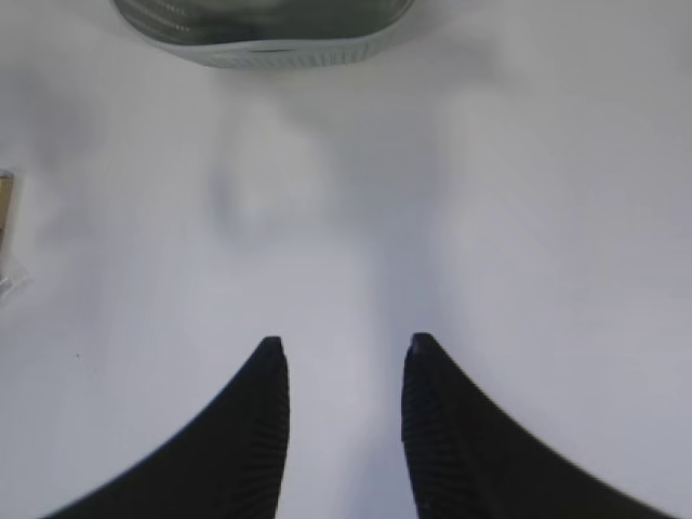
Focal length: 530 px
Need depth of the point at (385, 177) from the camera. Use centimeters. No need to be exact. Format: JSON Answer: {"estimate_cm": 33}
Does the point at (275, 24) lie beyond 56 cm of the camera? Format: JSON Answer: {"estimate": false}
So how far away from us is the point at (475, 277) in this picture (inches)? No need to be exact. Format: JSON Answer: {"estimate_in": 13}
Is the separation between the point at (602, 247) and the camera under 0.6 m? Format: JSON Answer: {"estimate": true}
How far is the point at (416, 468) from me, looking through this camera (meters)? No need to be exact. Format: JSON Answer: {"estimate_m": 0.11}
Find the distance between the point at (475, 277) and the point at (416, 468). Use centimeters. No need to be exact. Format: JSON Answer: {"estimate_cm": 24}
